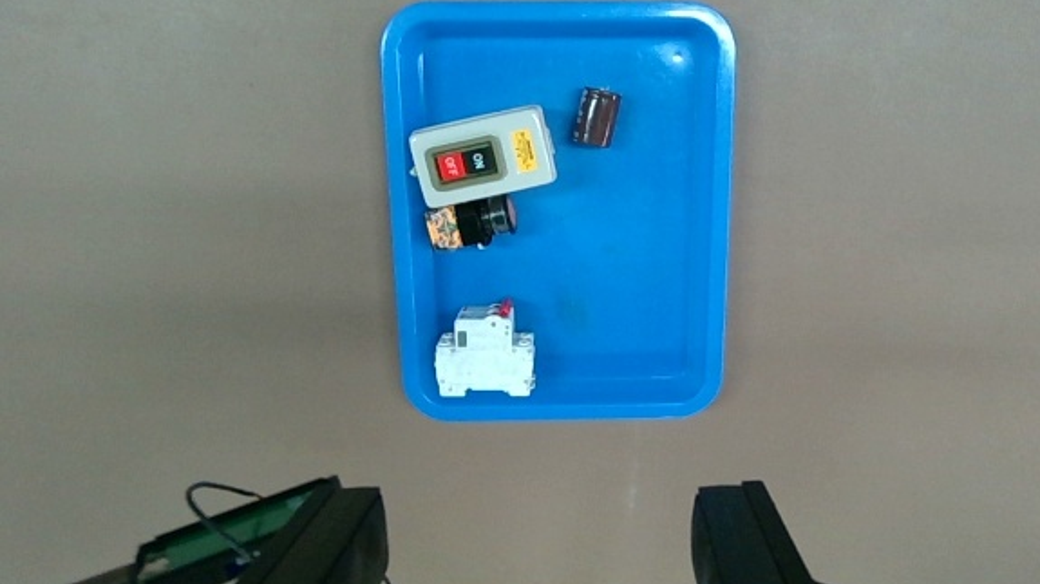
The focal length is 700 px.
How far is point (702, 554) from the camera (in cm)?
15.5
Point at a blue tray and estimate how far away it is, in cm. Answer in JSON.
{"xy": [612, 268], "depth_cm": 58.8}
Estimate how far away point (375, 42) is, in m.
0.539
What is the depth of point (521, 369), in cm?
57.0
